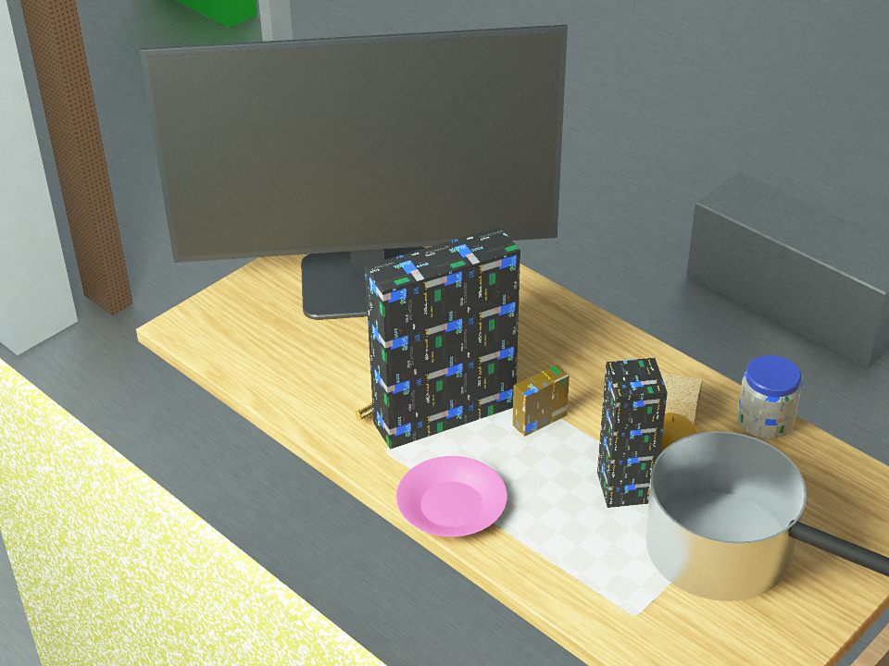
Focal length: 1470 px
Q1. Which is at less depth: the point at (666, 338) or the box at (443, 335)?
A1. the box at (443, 335)

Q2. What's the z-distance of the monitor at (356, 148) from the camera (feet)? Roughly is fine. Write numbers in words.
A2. seven feet

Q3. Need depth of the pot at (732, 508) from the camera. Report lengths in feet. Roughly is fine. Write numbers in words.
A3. seven feet

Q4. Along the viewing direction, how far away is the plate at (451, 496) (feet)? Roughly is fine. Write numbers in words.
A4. seven feet

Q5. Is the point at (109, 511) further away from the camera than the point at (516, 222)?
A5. no

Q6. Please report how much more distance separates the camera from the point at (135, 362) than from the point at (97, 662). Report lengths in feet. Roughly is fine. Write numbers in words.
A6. four feet

